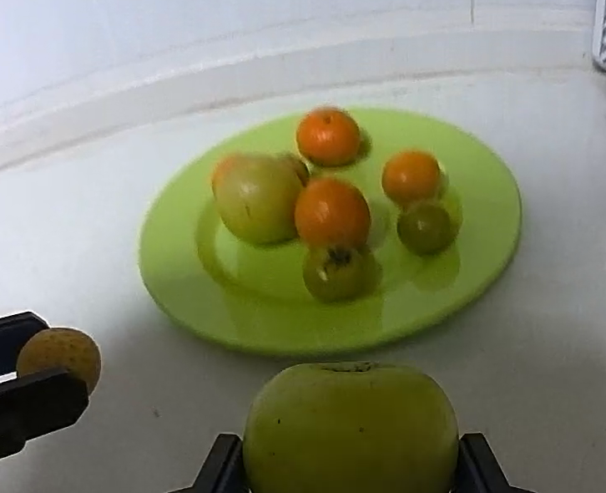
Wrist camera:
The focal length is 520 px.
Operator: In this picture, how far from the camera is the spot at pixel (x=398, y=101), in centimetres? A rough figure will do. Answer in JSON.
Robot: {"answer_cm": 42}
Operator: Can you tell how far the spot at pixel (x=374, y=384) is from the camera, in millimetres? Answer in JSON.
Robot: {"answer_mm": 105}
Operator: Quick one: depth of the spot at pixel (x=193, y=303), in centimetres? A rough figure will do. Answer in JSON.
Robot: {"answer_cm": 25}
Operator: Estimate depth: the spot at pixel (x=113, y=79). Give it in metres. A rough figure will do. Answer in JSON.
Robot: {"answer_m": 0.46}
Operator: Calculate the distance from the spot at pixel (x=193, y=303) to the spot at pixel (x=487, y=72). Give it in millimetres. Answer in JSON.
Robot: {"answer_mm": 355}
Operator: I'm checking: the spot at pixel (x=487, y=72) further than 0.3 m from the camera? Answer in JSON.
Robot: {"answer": true}
